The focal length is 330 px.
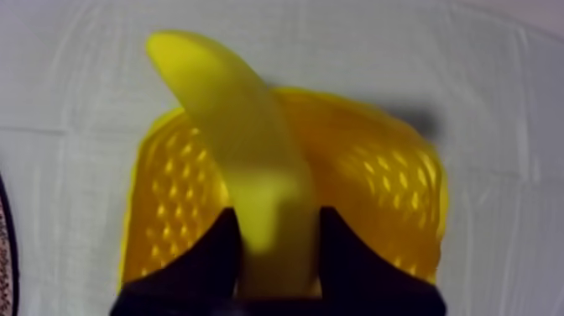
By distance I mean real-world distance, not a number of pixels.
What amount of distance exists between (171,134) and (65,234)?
197mm

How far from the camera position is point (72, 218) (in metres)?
0.26

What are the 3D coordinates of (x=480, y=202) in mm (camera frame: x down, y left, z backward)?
(40, -176, -265)

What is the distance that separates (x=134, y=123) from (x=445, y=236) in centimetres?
29.8

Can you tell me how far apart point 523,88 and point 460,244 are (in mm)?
180

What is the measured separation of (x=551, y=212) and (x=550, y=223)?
12mm

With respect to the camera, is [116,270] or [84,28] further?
[84,28]

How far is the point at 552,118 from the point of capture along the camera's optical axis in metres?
0.27

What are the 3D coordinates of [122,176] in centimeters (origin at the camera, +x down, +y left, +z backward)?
(1.6, 15.3, -26.7)

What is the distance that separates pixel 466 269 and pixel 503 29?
25.7cm

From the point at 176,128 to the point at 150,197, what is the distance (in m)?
0.04

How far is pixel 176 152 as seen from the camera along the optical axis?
18.6 cm

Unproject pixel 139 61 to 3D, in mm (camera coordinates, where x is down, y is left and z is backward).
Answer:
(-93, 145, -278)

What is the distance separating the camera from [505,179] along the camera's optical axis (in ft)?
0.88

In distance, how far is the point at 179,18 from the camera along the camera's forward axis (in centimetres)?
28.3

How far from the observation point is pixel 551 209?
0.863 feet

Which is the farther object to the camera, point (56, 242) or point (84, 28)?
point (84, 28)

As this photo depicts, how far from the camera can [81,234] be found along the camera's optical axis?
0.855 feet

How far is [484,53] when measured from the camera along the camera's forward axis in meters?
0.28

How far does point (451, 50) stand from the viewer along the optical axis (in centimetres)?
28.2
